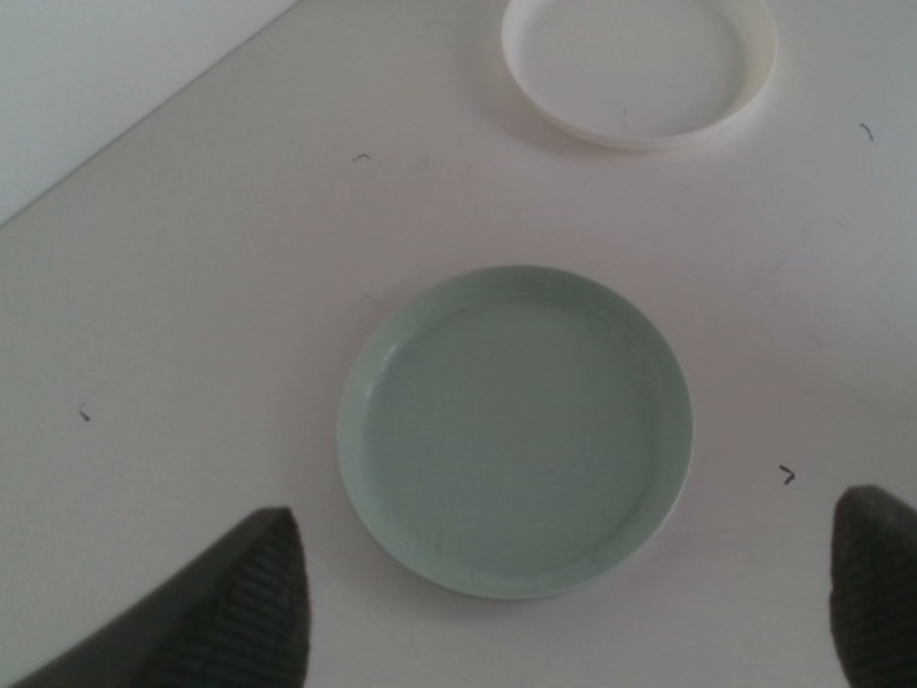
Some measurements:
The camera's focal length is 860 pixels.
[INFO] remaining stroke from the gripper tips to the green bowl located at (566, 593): 10.2 inches.
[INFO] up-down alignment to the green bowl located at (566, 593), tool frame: 8.2 inches down.
